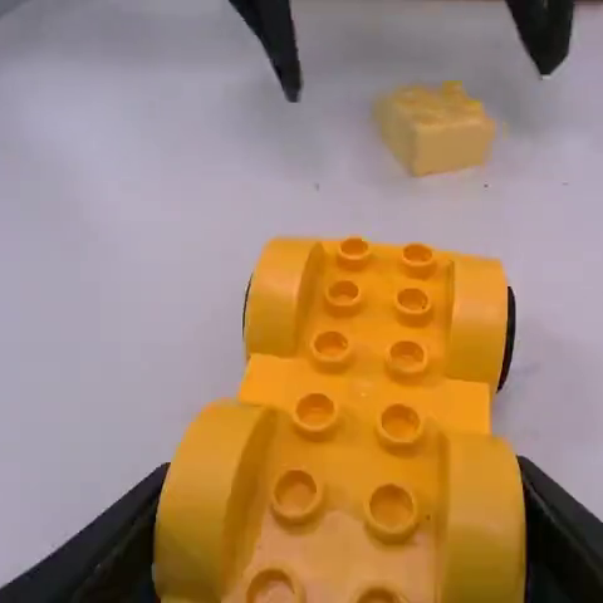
To touch the block, the robot must shift its gripper 3.4 cm right, 5.1 cm up and 12.3 cm forward.
